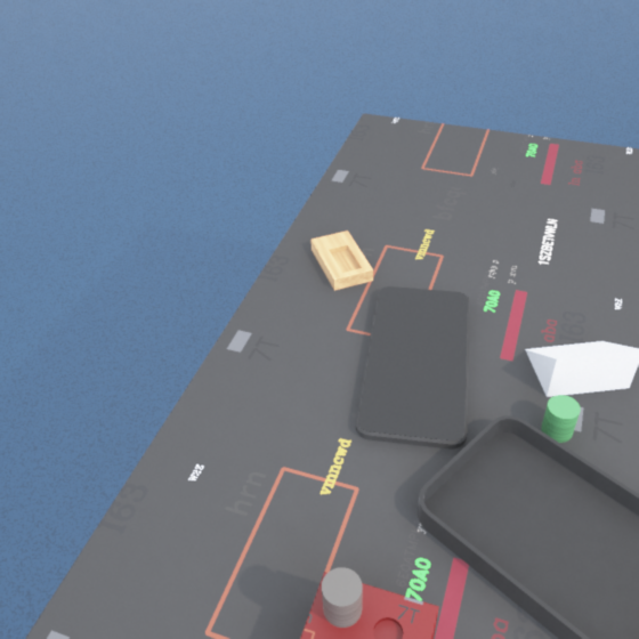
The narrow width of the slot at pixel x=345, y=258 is 1.8 centimeters.
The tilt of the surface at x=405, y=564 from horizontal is 0°.
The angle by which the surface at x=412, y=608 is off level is 0°.
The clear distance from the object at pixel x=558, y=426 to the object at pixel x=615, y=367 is 2.0 centimeters.
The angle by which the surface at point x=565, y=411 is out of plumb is 90°.
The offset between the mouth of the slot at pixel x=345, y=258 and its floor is 0.5 centimeters.
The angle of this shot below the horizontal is 43°.
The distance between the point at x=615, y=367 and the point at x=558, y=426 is 6.8 centimeters.
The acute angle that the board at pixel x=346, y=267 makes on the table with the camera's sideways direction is 71°.
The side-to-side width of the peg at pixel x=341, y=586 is 2.1 centimeters.
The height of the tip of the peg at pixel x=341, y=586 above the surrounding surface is 2.4 centimeters.
